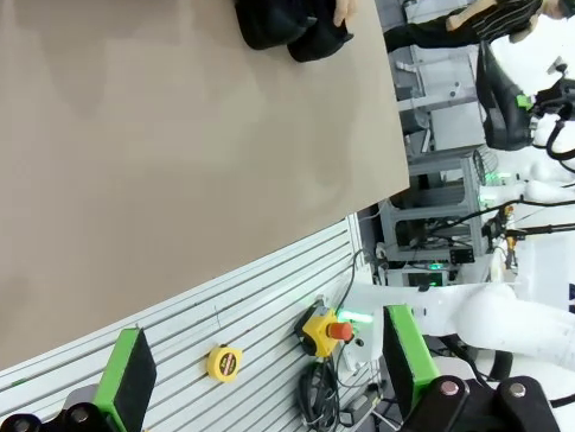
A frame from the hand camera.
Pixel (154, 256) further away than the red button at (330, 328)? No.
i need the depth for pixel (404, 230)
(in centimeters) It's about 308.1 centimeters away.
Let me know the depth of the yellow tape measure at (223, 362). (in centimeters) I'd say 68.7 centimeters.
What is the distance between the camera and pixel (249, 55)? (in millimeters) Looks like 599 millimeters.
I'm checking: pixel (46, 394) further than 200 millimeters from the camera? Yes.
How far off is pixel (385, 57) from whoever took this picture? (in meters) Roughly 1.017 meters.
